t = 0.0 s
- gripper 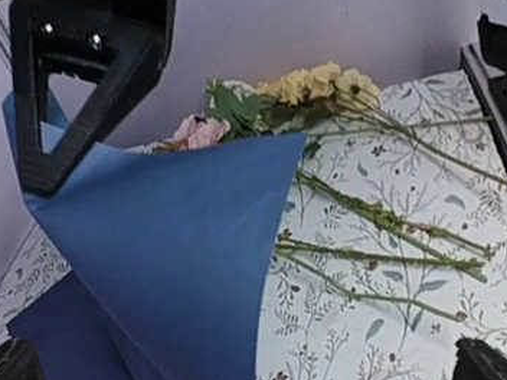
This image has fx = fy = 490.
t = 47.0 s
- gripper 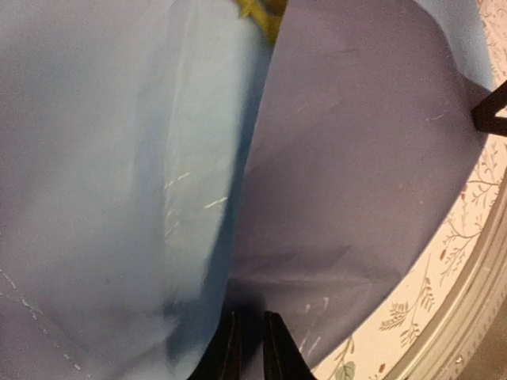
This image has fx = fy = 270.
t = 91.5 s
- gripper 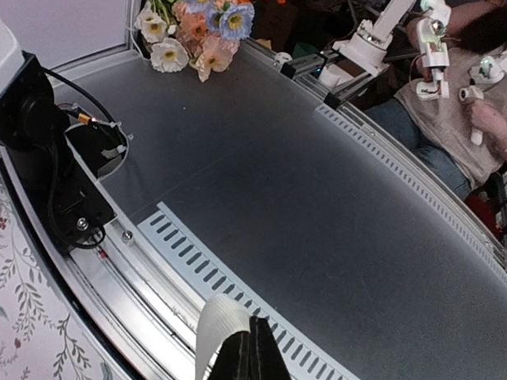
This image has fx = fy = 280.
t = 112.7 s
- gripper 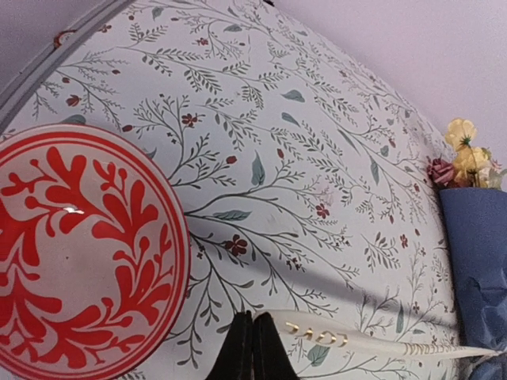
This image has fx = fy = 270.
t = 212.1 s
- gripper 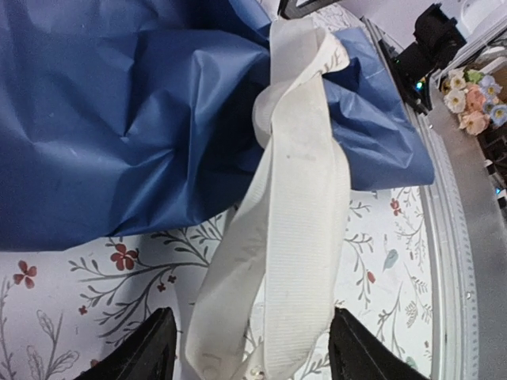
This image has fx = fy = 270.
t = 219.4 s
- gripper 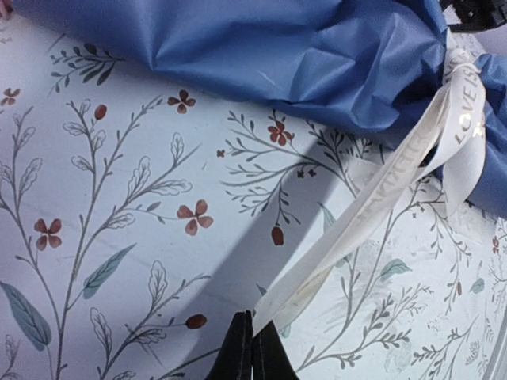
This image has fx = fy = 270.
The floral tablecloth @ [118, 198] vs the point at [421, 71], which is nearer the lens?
the floral tablecloth @ [118, 198]
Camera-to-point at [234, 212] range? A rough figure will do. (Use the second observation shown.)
around 104 millimetres
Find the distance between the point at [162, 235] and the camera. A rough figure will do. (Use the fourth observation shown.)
around 122 millimetres
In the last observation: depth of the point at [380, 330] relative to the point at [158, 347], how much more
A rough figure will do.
around 29 millimetres
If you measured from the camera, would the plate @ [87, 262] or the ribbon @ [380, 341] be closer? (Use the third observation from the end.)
the plate
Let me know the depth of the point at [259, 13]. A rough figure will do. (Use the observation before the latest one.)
around 135 millimetres
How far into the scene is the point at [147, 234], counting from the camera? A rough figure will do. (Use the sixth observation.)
around 99 millimetres
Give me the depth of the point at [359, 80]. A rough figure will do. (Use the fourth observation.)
around 388 millimetres
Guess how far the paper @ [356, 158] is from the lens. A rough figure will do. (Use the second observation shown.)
around 121 millimetres
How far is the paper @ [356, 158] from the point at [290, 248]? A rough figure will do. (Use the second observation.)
around 53 millimetres
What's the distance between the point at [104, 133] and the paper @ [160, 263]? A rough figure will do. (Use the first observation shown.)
around 71 millimetres
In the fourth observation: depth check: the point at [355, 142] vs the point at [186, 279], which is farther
the point at [355, 142]
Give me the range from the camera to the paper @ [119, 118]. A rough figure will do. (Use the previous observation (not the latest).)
around 93 millimetres
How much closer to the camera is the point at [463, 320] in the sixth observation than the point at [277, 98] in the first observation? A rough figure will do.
604 millimetres
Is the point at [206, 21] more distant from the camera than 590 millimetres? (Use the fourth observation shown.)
no
